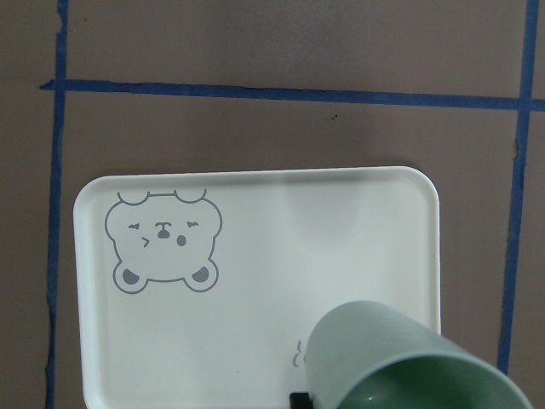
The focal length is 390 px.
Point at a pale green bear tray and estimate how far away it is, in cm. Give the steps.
Position in the image: (255, 282)
Endpoints: (77, 296), (439, 284)
Size in the image = √((439 − 77)² + (296 − 284)²) = 362 px
True size ≈ 31.8 cm
Distance = focal length × true size / size in the image = 390 × 31.8 / 362 = 34.3 cm
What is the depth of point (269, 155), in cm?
34.3
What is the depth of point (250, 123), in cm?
34.2
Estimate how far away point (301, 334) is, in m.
0.348
